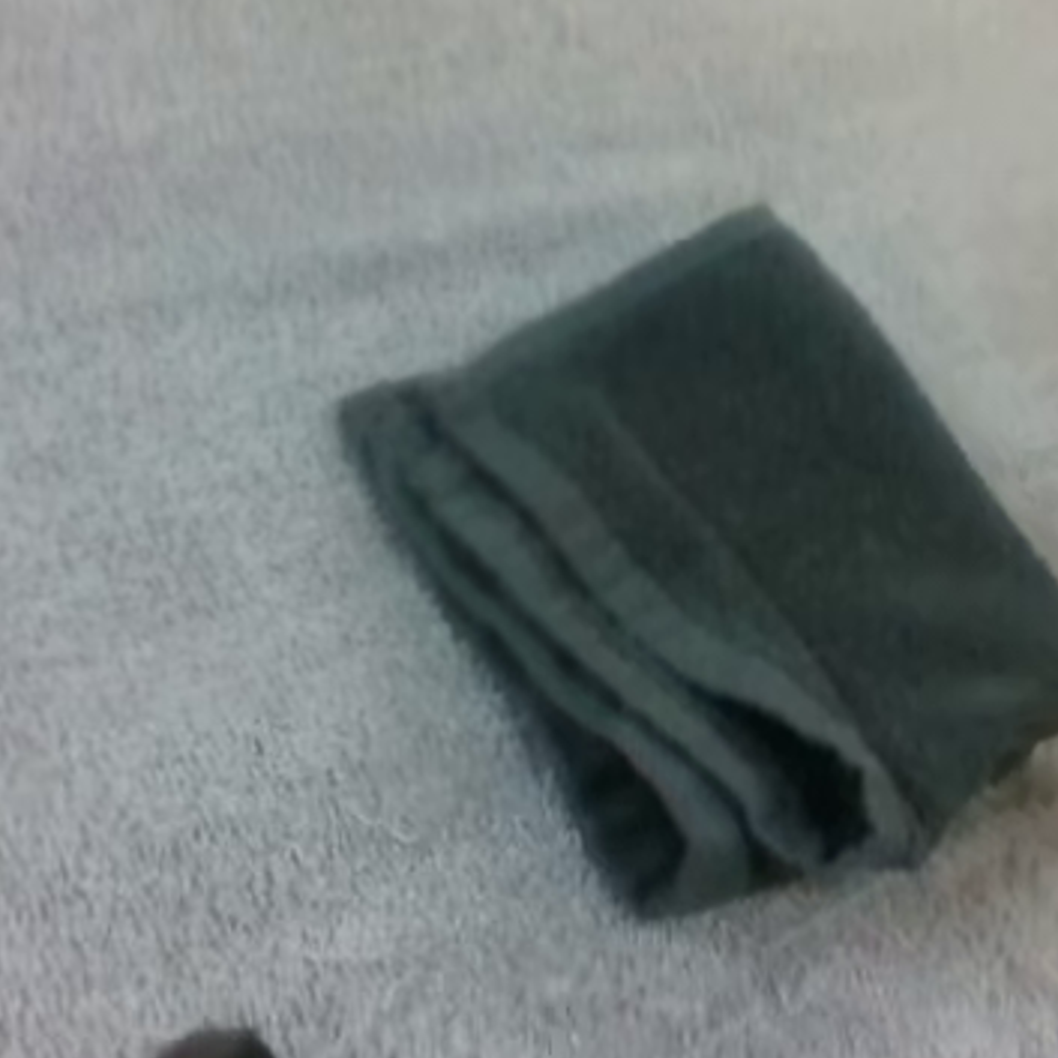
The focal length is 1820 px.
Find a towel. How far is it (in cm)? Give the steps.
Position in the image: (687, 499)
Edges: (573, 305), (914, 859)
Apparent span = √((914 - 573)² + (859 - 305)²) = 651 px
Actual span ≈ 14.9 cm
Distance = focal length · actual span / apparent span = 1820 · 14.9 / 651 = 41.7 cm
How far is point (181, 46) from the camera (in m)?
0.452
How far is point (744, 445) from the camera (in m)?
0.430
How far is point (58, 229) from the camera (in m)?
0.413
